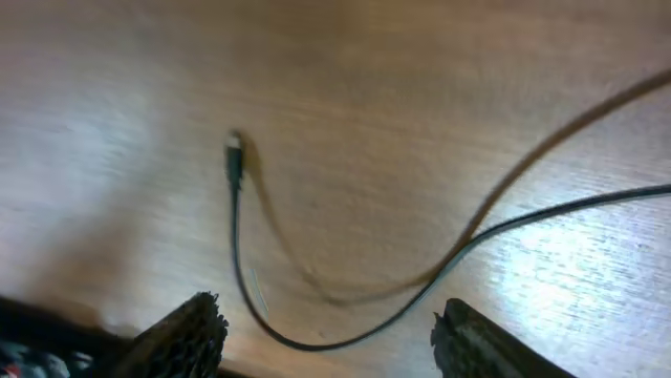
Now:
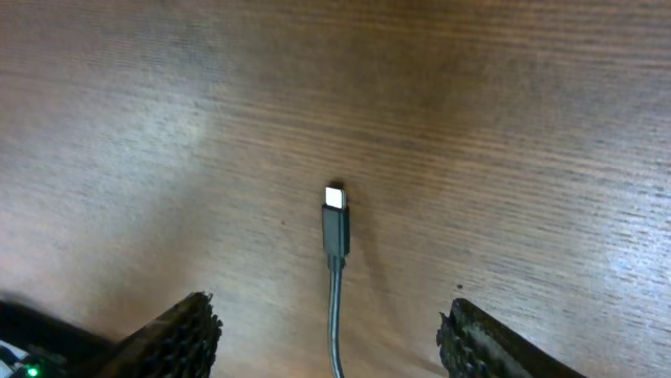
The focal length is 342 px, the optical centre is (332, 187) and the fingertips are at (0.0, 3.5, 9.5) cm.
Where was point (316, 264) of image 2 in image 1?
[224, 197]
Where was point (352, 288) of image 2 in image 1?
[248, 213]
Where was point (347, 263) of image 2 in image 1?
[242, 188]
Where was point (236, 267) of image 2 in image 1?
[169, 209]
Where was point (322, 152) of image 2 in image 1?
[227, 111]
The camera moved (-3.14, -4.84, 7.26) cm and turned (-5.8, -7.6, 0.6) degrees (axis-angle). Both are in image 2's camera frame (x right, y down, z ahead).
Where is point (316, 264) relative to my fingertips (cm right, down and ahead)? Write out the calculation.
Match in image 1: (224, 197)
Lens distortion: small
Without the rotation = (224, 197) rotated by (5.8, 7.6, -0.6) degrees = (272, 163)
Disparity in y = 163 - 264 = -101 px
Pixels from centre = 163 - 187 = -24 px
Depth = (focal length · move down - pixels from centre · move ahead) / disparity = (342 · (-4.84) - (-24) · 7.26) / (-101) = (-1655.28 - (-174.24)) / (-101) = -1481.04 / (-101) = 14.7 cm
Right of the camera = (x - centre x) · depth / focal length = (316 - 332) · 14.7 / 342 = -0.7 cm
Down from the camera = (y - centre y) · depth / focal length = (264 - 187) · 14.7 / 342 = 3.3 cm
Offset = (right, down, depth) - fingertips = (-0.7, 3.3, 14.7) - (0.0, 3.5, 9.5) = (-0.7, -0.2, 5.2) cm
Between the fingers? no
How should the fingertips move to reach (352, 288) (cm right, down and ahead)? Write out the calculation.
Match in image 1: (248, 213)
Lens distortion: small
Without the rotation = (248, 213) rotated by (5.8, 7.6, -0.6) degrees = (295, 179)
Disparity in y = 179 - 288 = -109 px
Pixels from centre = 179 - 187 = -8 px
Depth = (focal length · move down - pixels from centre · move ahead) / disparity = (342 · (-4.84) - (-8) · 7.26) / (-109) = (-1655.28 - (-58.08)) / (-109) = -1597.2 / (-109) = 14.7 cm
Right of the camera = (x - centre x) · depth / focal length = (352 - 332) · 14.7 / 342 = 0.9 cm
Down from the camera = (y - centre y) · depth / focal length = (288 - 187) · 14.7 / 342 = 4.3 cm
Offset = (right, down, depth) - fingertips = (0.9, 4.3, 14.7) - (0.0, 3.5, 9.5) = (0.9, 0.8, 5.2) cm
Between the fingers? no
